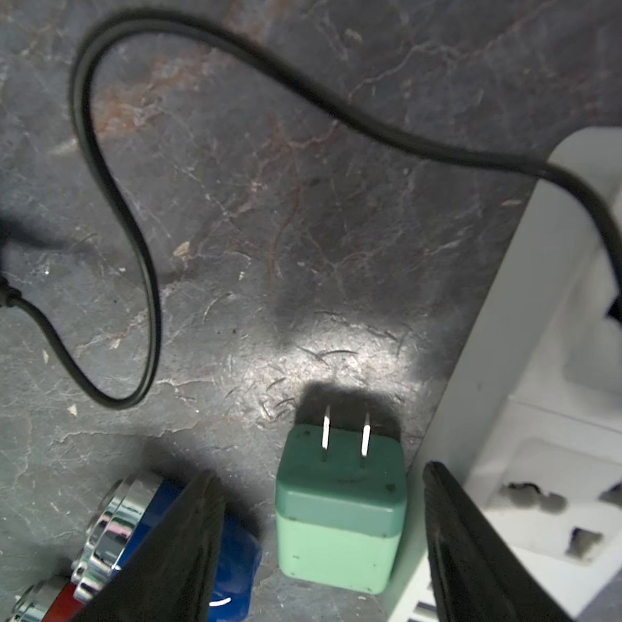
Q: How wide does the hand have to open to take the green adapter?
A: Just about 1.6 inches.
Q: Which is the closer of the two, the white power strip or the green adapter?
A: The white power strip is closer.
